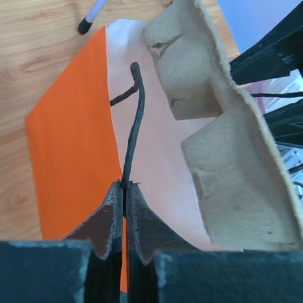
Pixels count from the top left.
the depth at the spot at pixel [3, 50]?
42.9 centimetres
From the camera, how far is the spot at pixel [220, 126]?
15.5 centimetres
the depth at the spot at pixel [41, 227]?
40.9 centimetres
Estimate how far the spot at pixel [32, 84] lies from the spot at pixel [99, 71] in the physical scene.
25.5 centimetres
Estimate how far from the lens the spot at pixel [99, 71] is.
24.1 centimetres
Work out how far the spot at pixel [3, 50] is from the spot at pixel [43, 83].
7.6 centimetres
Work out which of the spot at pixel [43, 83] and the spot at pixel [221, 155] is closer to the camera.
the spot at pixel [221, 155]
What's the distance between the spot at pixel [221, 155] and the spot at pixel [220, 126]?
1.5 centimetres
